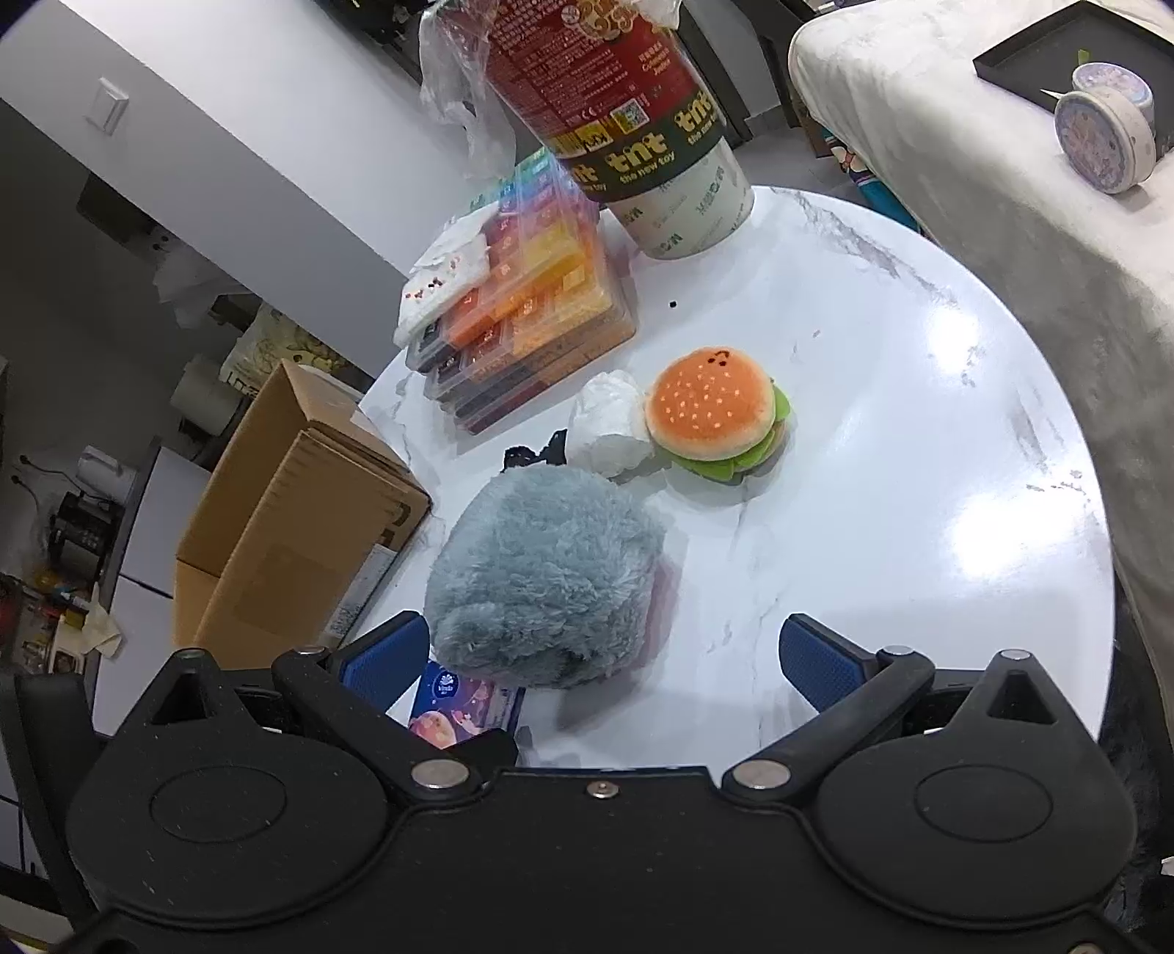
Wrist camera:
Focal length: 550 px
If this photo were flipped upside down, would the burger toy appear below the grey fluffy plush? yes
Relative to the cardboard box near (303, 492), is the camera's pointing error a rightward one? yes
